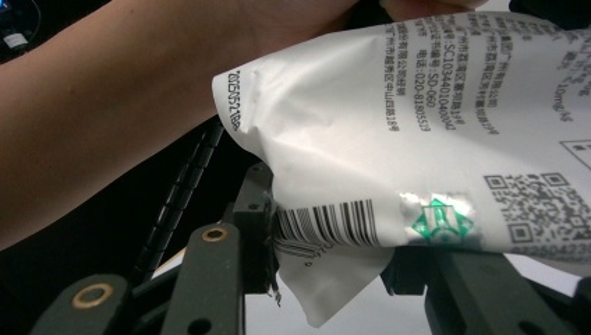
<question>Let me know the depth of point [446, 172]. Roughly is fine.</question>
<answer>The depth is 7 centimetres.</answer>
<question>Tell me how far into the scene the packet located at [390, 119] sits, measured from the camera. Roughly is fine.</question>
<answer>The depth is 8 centimetres.</answer>
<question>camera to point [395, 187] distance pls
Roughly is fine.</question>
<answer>Depth: 7 centimetres.</answer>
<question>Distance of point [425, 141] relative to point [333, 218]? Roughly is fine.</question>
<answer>I'd say 3 centimetres.</answer>
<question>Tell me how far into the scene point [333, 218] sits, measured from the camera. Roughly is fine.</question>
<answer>7 centimetres, roughly.</answer>
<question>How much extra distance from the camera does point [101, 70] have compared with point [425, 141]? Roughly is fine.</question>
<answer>Just about 5 centimetres.</answer>
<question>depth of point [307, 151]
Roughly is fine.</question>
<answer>7 centimetres.</answer>
